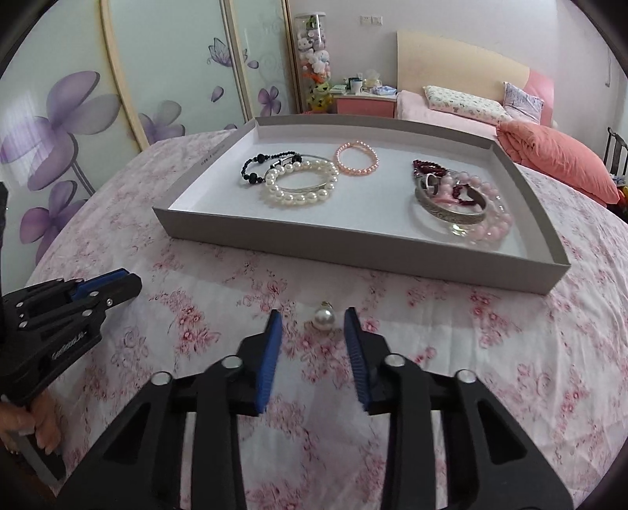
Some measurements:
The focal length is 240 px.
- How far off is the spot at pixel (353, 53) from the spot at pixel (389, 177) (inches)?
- Approximately 78.4 inches
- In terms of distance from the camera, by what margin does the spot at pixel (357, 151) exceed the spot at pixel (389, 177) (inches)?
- Approximately 1.5 inches
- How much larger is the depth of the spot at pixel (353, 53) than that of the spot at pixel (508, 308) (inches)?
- Approximately 52.0 inches
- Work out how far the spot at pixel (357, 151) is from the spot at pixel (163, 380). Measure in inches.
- Approximately 10.5 inches
